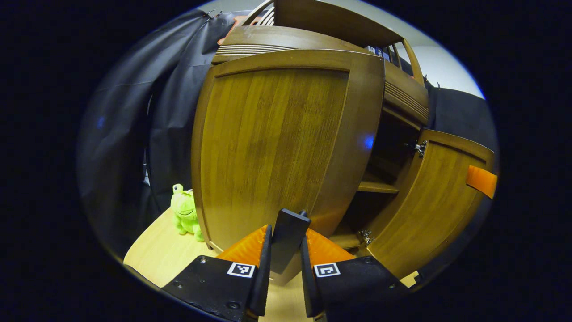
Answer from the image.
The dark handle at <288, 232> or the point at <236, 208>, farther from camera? The point at <236, 208>.
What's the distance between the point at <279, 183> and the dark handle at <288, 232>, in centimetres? 5.3 cm.
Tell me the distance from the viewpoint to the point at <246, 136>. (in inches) 5.2 in.
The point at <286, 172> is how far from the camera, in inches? 5.1 in.
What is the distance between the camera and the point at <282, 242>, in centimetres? 11.8 cm.
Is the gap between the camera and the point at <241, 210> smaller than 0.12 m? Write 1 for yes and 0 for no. 0
